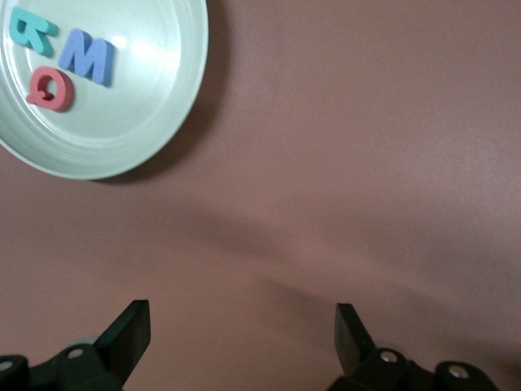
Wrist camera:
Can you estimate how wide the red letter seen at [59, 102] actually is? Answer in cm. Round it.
Roughly 3 centimeters

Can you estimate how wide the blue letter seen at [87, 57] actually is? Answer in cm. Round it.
Roughly 4 centimeters

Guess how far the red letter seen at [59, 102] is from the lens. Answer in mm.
Roughly 242 millimeters

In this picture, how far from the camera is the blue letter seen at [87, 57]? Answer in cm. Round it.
Roughly 23 centimeters

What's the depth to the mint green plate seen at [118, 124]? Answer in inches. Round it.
Roughly 10 inches

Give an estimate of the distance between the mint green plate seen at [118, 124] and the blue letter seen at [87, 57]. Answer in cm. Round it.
Roughly 5 centimeters

